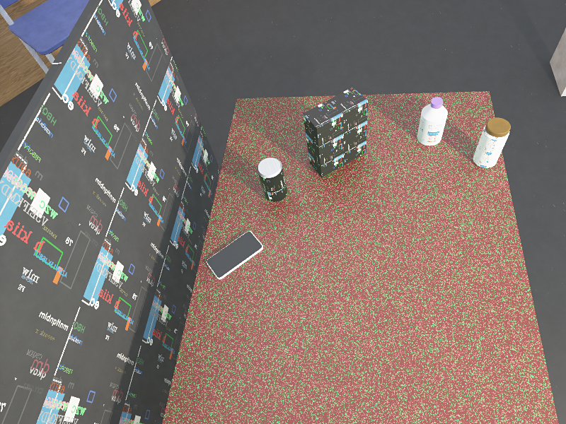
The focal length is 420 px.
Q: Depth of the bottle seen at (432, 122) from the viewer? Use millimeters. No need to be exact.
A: 1134
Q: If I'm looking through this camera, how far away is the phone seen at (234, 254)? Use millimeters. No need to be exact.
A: 1101
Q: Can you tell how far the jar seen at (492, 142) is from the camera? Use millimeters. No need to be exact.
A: 1057
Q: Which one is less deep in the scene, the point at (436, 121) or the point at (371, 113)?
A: point at (436, 121)
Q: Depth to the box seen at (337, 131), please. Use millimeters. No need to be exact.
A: 1085
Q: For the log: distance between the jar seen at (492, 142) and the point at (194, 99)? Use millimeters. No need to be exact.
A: 1803
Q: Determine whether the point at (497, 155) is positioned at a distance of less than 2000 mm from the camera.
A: yes
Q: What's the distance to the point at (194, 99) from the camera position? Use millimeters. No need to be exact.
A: 2455
